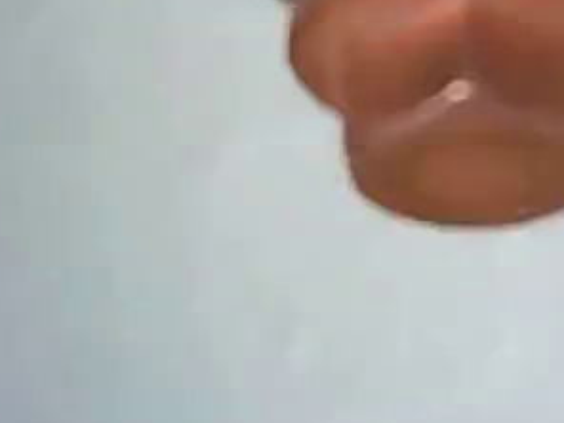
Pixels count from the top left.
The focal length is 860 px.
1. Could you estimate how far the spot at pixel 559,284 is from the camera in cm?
32.2 cm
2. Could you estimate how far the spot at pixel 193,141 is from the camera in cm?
34.3 cm
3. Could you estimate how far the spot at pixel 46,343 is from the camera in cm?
33.2 cm
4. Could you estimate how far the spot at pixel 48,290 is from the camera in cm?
33.6 cm
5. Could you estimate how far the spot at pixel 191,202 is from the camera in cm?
33.9 cm
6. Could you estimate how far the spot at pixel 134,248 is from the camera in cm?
33.7 cm
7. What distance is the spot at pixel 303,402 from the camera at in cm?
32.1 cm
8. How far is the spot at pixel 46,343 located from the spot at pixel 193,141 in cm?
9.8 cm
